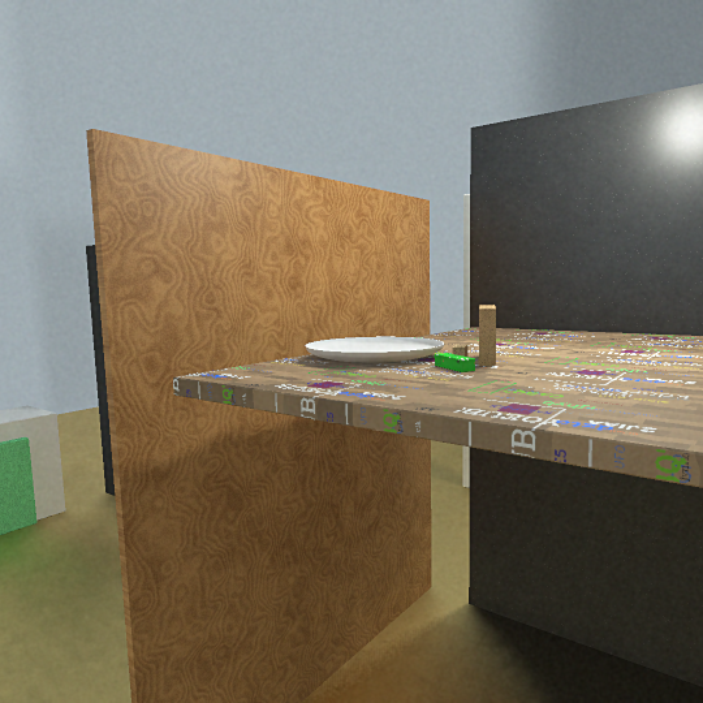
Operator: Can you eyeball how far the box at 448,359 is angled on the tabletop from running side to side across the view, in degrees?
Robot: 68°
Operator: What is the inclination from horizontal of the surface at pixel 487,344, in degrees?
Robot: 90°
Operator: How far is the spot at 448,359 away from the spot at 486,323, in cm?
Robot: 9.1 centimetres
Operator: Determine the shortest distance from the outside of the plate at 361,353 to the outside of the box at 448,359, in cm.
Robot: 2.6 centimetres
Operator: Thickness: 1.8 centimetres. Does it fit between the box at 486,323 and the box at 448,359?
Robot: yes
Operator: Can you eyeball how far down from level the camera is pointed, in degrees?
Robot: 7°
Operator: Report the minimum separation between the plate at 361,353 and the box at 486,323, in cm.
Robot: 6.6 centimetres
